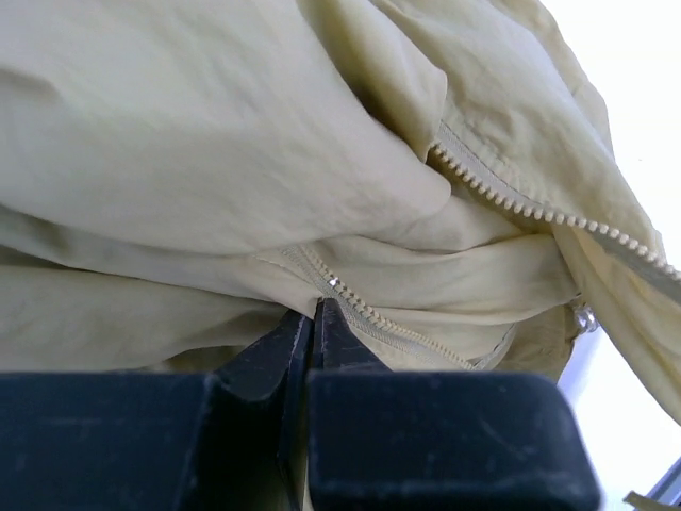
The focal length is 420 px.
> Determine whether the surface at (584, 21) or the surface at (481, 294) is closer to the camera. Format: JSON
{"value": "surface at (481, 294)"}
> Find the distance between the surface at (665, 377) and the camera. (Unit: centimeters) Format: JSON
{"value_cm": 17.2}
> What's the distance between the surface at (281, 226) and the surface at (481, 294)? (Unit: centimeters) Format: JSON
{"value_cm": 10.8}
